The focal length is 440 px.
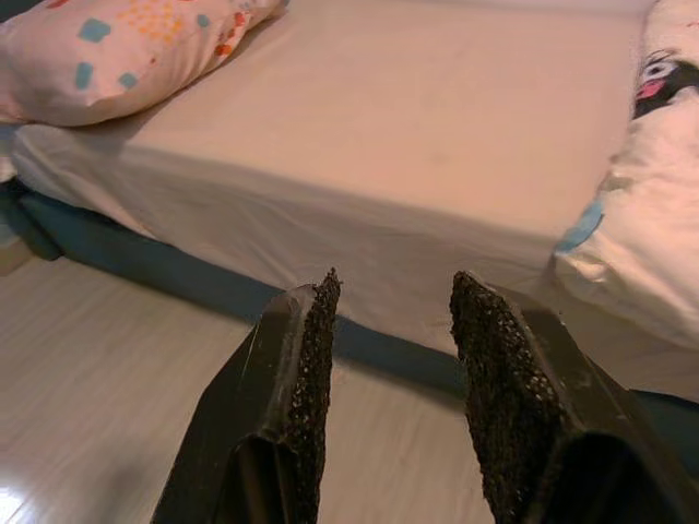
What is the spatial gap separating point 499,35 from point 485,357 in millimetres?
996

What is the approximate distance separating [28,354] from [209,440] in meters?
1.14

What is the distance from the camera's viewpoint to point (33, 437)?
84.5 centimetres

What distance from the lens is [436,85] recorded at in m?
0.79

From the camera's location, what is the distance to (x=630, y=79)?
752mm

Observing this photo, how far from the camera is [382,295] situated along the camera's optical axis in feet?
2.18

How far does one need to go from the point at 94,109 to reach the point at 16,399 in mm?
622

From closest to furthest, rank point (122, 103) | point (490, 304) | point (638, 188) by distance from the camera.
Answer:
point (490, 304) → point (638, 188) → point (122, 103)

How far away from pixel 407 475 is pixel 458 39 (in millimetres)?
835

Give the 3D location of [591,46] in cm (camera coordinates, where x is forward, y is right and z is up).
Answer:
(84.7, 46.0, 40.6)

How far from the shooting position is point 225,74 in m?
0.89

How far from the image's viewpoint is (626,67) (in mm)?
781

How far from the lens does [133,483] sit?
0.76 metres

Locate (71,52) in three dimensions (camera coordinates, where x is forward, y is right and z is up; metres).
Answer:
(0.697, -0.438, 0.324)

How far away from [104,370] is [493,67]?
0.97 metres

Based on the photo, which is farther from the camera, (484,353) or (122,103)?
(122,103)

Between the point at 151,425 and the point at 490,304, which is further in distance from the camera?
the point at 151,425

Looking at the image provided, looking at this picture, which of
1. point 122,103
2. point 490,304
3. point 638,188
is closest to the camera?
point 490,304

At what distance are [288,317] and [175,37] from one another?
876mm

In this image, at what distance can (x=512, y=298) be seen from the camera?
0.08 meters

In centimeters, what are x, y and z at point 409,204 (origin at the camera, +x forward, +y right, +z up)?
(57.0, 7.5, 6.9)

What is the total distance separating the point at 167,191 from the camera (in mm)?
763
